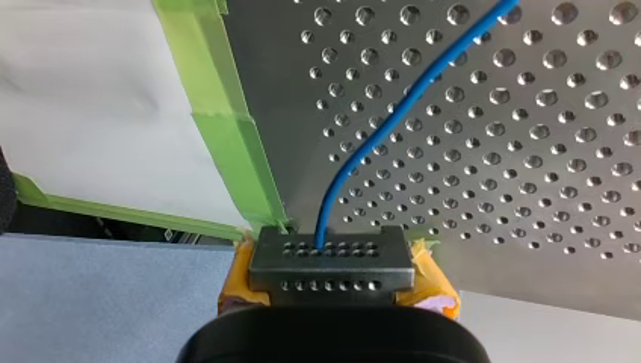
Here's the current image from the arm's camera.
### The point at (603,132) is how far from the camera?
Somewhere near 215 mm.

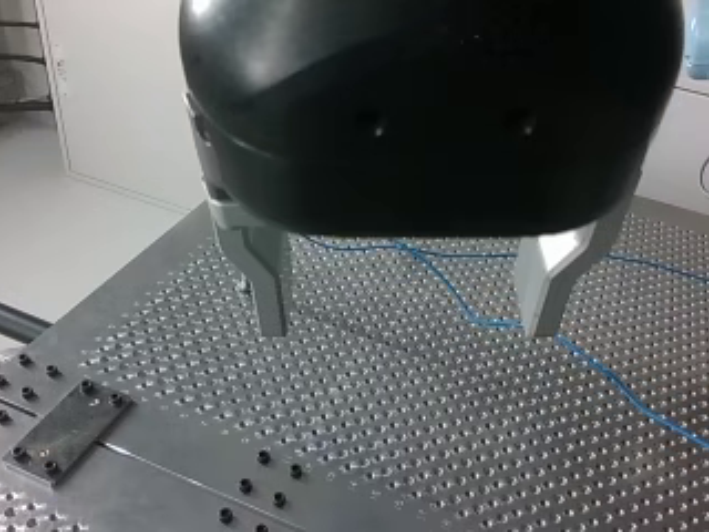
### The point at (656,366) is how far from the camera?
Somewhere near 710 mm.

